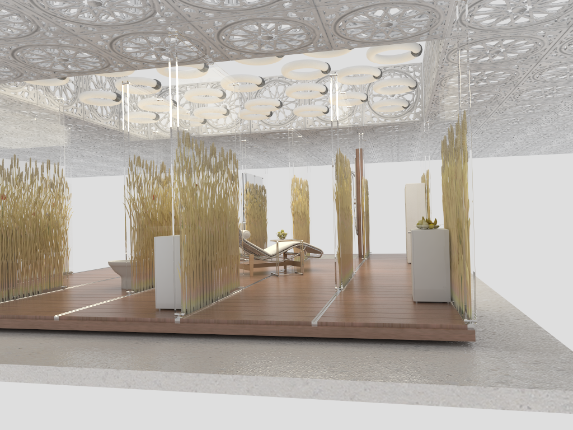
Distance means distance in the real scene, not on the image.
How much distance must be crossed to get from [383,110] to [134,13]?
251 inches

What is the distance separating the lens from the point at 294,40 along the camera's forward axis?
5.33m

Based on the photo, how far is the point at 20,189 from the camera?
5969mm

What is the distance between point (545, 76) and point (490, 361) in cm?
513

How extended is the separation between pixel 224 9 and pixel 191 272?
8.01 ft

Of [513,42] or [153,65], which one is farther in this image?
[153,65]

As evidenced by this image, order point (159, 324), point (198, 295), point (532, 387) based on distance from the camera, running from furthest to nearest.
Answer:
point (198, 295)
point (159, 324)
point (532, 387)

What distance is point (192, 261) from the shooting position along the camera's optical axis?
4728mm

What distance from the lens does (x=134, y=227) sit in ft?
20.0

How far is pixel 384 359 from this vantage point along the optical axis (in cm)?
361

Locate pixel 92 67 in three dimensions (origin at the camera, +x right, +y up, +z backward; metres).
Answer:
(-2.40, 1.82, -6.13)

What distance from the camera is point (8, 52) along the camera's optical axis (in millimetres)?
5507

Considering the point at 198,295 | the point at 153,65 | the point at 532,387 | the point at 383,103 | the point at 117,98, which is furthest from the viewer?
the point at 383,103

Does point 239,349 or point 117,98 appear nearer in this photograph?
point 239,349

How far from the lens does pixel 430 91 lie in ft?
27.0

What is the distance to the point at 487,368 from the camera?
3325mm

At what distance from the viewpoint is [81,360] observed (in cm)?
376

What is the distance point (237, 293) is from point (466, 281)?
2816 mm

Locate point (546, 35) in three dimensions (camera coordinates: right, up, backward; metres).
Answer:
(2.82, 1.95, -5.39)

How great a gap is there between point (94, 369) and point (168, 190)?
3768 millimetres

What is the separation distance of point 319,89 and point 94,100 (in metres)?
4.01

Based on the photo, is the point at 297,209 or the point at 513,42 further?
the point at 297,209

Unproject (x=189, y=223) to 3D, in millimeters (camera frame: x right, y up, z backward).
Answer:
(-911, -82, -4684)
